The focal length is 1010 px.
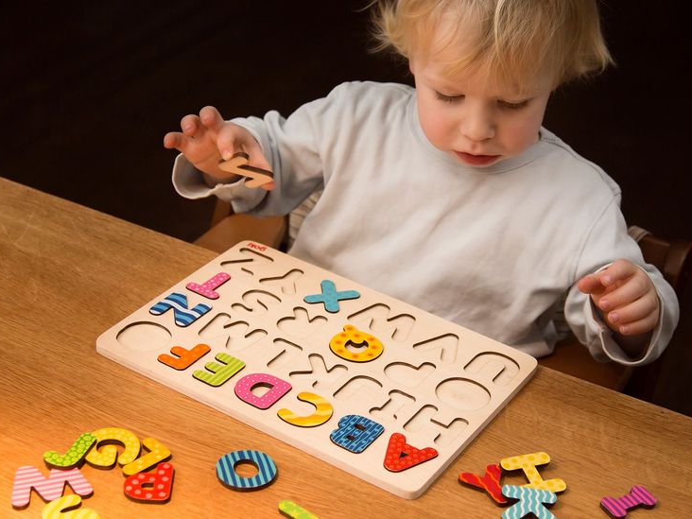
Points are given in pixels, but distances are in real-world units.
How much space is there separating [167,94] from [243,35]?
58 cm

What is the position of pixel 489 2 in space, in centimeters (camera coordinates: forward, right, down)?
(110, 16, -28)

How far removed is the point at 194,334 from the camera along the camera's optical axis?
3.30ft

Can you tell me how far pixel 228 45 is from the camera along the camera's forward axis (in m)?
3.55

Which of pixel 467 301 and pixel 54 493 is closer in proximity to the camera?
pixel 54 493

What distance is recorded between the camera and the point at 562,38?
1136 millimetres

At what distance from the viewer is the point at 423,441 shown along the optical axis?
2.91 feet

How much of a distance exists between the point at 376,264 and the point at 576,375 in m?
0.30

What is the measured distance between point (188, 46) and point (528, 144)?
2.52 meters

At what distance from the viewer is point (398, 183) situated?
136 centimetres

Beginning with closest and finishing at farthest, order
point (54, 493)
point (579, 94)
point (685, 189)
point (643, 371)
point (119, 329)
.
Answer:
point (54, 493), point (119, 329), point (643, 371), point (685, 189), point (579, 94)

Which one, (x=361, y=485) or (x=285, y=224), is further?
(x=285, y=224)

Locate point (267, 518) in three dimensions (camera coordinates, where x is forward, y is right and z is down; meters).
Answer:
(0.81, -0.06, 0.21)

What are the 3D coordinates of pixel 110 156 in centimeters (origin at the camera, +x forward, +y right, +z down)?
(284, -67, -29)

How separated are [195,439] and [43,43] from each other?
113 inches

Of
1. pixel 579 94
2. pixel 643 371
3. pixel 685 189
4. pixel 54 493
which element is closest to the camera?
pixel 54 493

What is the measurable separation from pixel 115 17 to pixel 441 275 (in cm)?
273

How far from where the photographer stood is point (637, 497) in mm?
840

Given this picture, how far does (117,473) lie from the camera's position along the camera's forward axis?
0.84 m

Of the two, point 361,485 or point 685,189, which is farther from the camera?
point 685,189

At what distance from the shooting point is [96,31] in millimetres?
3588

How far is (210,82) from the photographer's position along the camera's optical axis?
3263mm

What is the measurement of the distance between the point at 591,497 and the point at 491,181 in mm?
562
